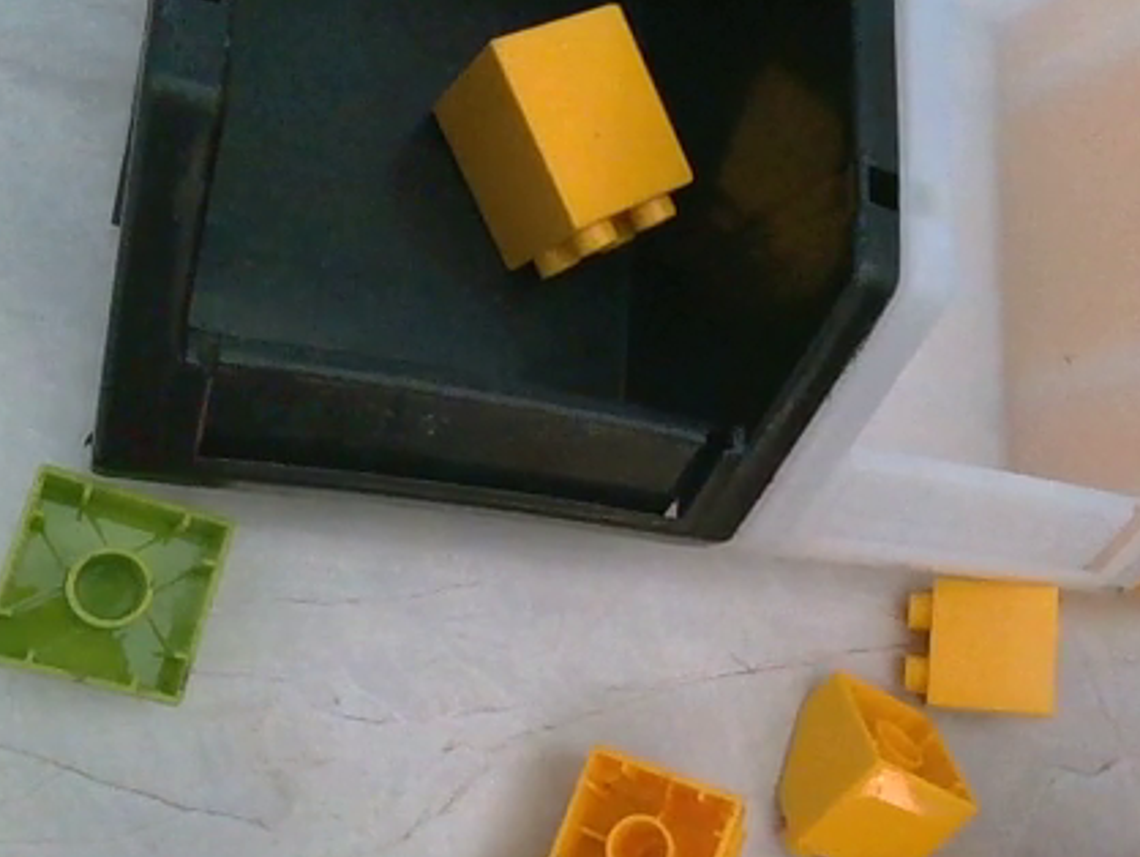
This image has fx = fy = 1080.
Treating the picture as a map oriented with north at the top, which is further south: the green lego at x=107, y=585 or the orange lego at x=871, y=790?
The orange lego.
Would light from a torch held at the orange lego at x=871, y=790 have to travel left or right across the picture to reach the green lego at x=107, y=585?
Left.
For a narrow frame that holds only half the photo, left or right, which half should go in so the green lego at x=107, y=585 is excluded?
Right.
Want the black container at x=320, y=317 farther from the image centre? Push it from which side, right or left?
Right.
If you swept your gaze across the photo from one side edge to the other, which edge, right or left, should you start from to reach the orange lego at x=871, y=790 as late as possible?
Left.
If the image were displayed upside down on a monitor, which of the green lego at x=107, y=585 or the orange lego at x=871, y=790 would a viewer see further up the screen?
The orange lego.
